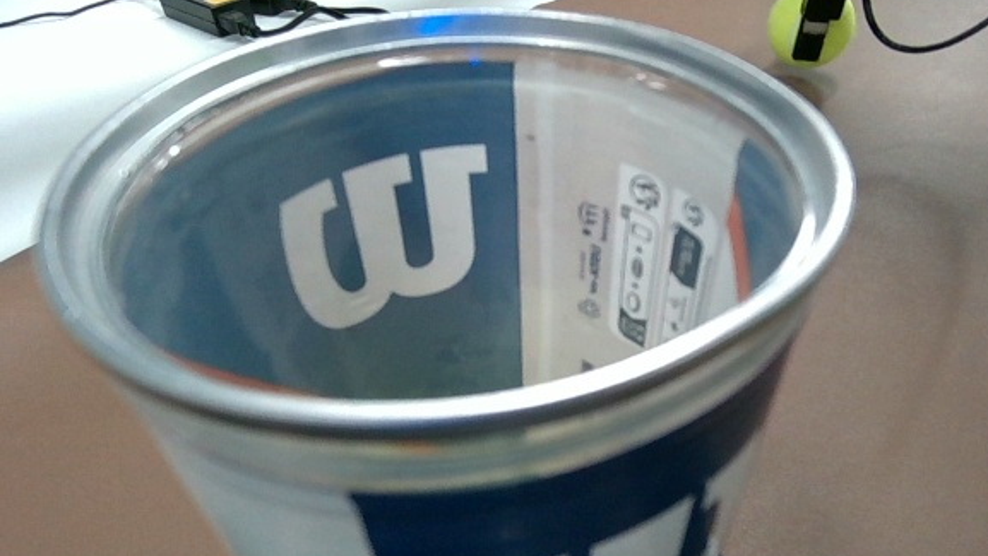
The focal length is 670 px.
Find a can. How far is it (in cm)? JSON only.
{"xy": [439, 286], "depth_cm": 15.1}
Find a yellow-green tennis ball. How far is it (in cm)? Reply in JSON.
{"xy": [785, 12], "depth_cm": 54.6}
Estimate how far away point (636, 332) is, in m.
0.15
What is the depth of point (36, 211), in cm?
42.6
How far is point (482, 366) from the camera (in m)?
0.16
